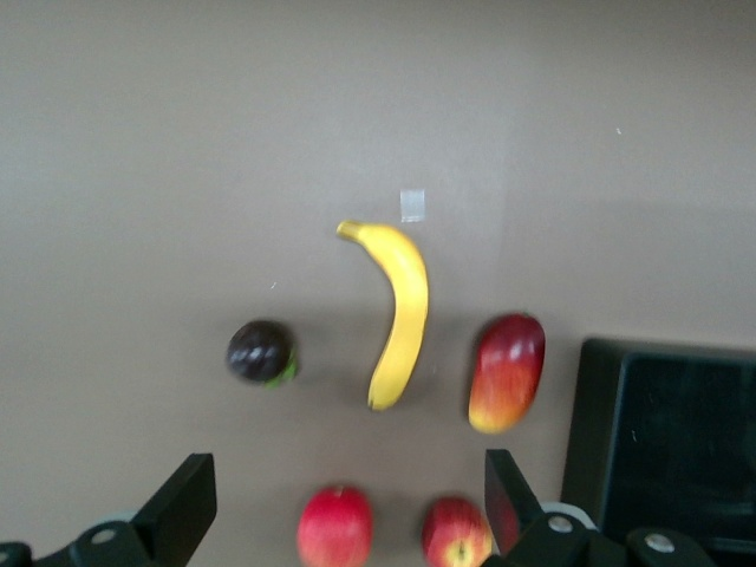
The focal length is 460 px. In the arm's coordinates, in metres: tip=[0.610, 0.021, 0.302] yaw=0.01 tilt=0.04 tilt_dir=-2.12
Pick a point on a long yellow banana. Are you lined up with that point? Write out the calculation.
Long yellow banana: at (390, 247)
Going straight down, the gripper lands at: (378, 312)
Error right in the image ≈ 0.014 m
Error up in the image ≈ 0.068 m
Image right, in the arm's axes = (cos(yaw), sin(yaw)) = (cos(0.01), sin(0.01)) = (1.000, 0.010)
Image up, in the arm's axes = (-sin(yaw), cos(yaw)) = (-0.010, 1.000)
Move = error right × image right + error up × image up = 0.014 × (1.000, 0.010) + 0.068 × (-0.010, 1.000) = (0.013, 0.068) m
Goal = tip + move = (0.610, 0.021) + (0.013, 0.068) = (0.623, 0.089) m
Length of the move = √(0.013² + 0.068²) = 0.069 m
Lined up (within 0.02 m)? 0.069 ≥ 0.02, so no
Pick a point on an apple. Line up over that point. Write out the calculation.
Apple: at (334, 532)
Going straight down, the gripper lands at: (378, 312)
Error right in the image ≈ -0.045 m
Error up in the image ≈ -0.203 m
Image right, in the arm's axes = (cos(yaw), sin(yaw)) = (cos(0.01), sin(0.01)) = (1.000, 0.010)
Image up, in the arm's axes = (-sin(yaw), cos(yaw)) = (-0.010, 1.000)
Move = error right × image right + error up × image up = -0.045 × (1.000, 0.010) + (-0.203) × (-0.010, 1.000) = (-0.043, -0.203) m
Goal = tip + move = (0.610, 0.021) + (-0.043, -0.203) = (0.567, -0.182) m
Length of the move = √((-0.043)² + (-0.203)²) = 0.208 m
Already lined up (within 0.02 m)? 0.208 ≥ 0.02, so no
